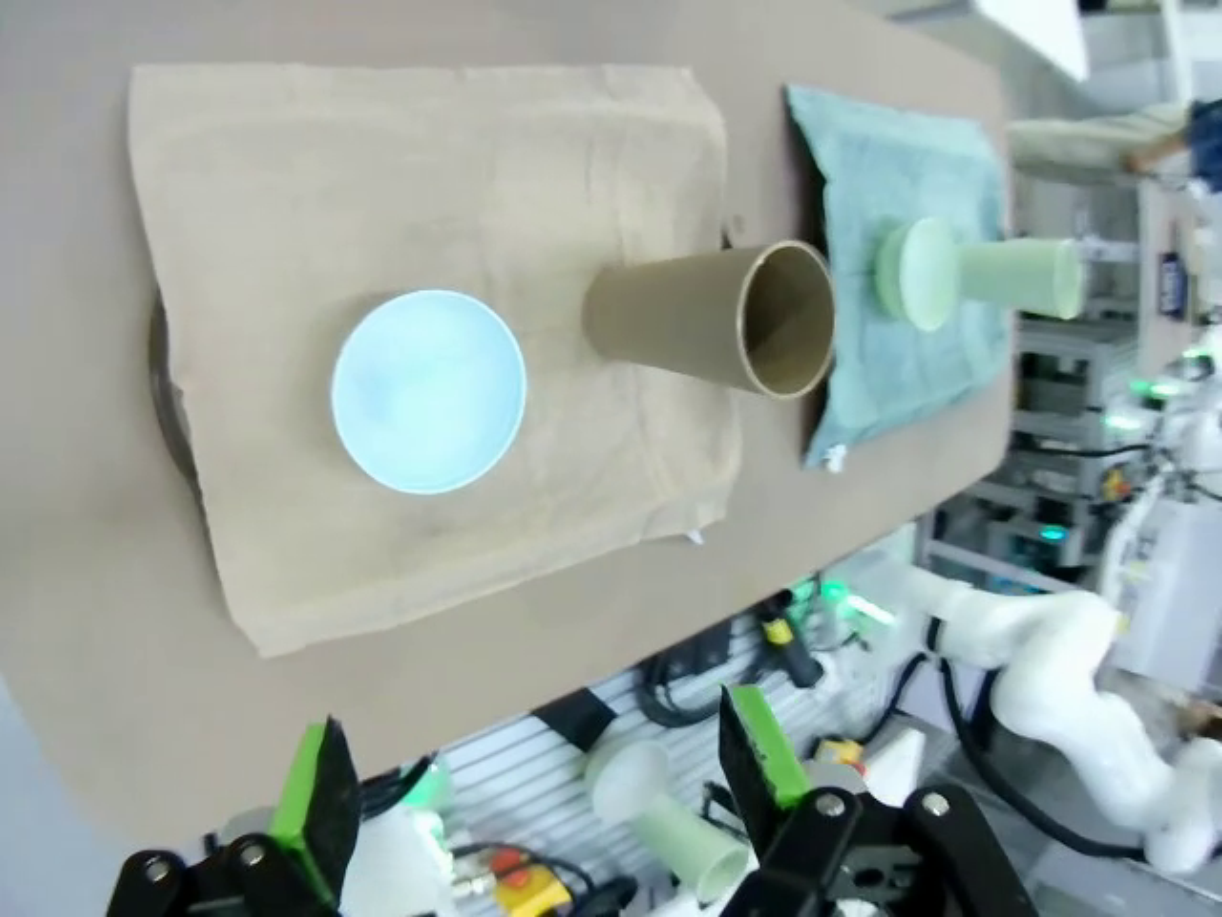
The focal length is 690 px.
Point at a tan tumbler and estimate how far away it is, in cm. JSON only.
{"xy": [739, 316], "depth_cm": 34.1}
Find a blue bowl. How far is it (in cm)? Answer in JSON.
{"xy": [430, 371], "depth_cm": 38.5}
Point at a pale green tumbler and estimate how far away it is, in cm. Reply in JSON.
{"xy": [1028, 276], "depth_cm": 61.7}
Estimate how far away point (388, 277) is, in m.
0.40
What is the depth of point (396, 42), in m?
0.36
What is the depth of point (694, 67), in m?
0.49
